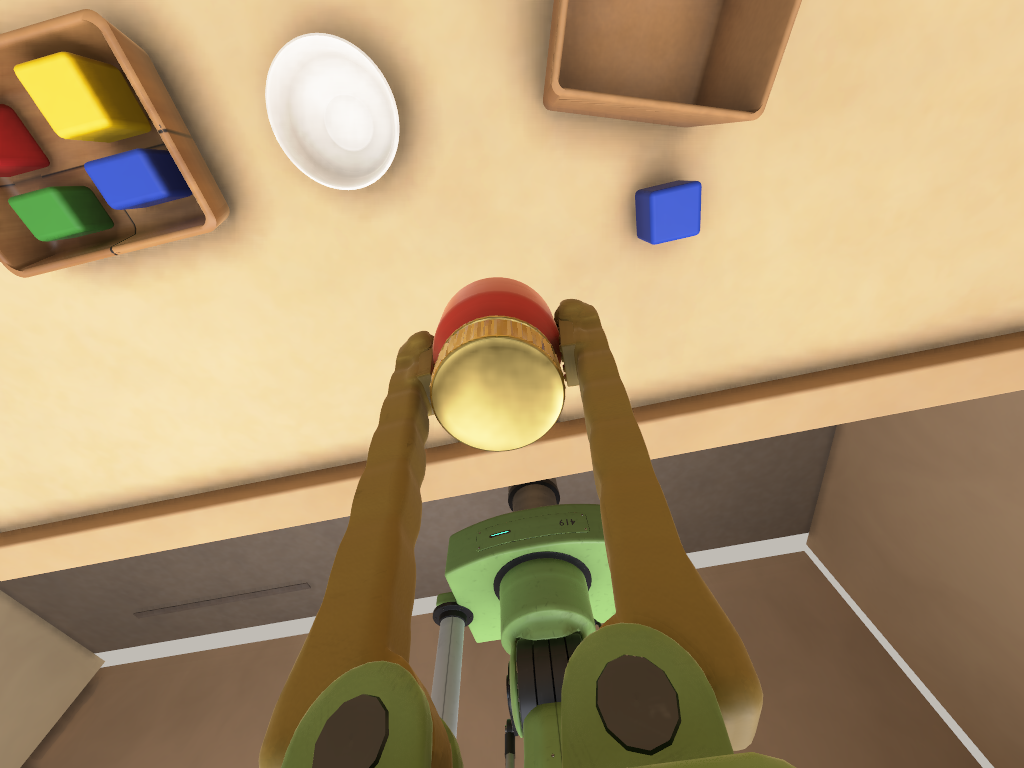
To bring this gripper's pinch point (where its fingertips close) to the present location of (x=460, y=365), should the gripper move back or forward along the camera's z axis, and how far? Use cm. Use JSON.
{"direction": "back", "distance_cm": 5.7}

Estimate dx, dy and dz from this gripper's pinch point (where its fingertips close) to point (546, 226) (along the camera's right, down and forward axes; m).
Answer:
(0.044, -0.154, 0.241)

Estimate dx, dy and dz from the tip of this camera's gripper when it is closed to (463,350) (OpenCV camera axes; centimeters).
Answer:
(-0.9, 0.9, -6.0)

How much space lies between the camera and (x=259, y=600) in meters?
2.229

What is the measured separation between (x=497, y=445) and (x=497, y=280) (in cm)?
6.7

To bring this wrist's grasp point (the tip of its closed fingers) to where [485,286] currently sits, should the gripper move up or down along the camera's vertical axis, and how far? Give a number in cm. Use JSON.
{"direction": "up", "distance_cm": 1.9}

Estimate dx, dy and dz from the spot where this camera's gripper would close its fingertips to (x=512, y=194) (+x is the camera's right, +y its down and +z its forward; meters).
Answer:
(0.006, -0.181, 0.224)

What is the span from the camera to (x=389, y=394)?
13.4 cm

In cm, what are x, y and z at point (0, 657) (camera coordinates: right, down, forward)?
(-278.0, 148.6, 204.4)

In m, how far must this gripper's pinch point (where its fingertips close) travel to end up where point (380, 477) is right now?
0.094

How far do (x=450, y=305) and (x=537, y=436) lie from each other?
0.062m

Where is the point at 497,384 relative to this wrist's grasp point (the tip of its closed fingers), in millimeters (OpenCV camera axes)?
(1, 19, -54)

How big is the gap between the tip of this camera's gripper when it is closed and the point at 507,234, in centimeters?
28.4

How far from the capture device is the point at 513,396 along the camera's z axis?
0.397 feet

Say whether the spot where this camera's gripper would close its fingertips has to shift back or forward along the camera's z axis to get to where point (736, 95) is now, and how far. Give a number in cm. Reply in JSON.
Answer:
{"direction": "forward", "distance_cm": 13.0}

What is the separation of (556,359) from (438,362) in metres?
0.038

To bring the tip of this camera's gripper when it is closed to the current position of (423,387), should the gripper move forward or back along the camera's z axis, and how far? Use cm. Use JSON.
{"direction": "back", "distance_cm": 3.2}

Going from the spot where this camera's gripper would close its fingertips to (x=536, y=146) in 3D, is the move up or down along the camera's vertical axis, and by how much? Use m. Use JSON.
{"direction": "up", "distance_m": 0.219}

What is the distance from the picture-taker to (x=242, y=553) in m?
2.025

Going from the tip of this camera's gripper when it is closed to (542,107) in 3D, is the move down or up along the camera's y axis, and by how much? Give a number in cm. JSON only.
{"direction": "up", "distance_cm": 24.7}
